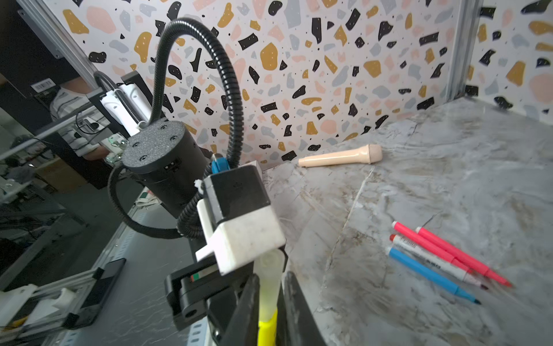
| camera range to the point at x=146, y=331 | 42 centimeters |
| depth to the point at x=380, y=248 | 37 centimeters |
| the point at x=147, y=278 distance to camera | 53 centimeters |
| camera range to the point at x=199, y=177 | 18 centimeters |
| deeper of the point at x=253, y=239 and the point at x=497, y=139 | The point at x=497, y=139 |
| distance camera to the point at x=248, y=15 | 52 centimeters |
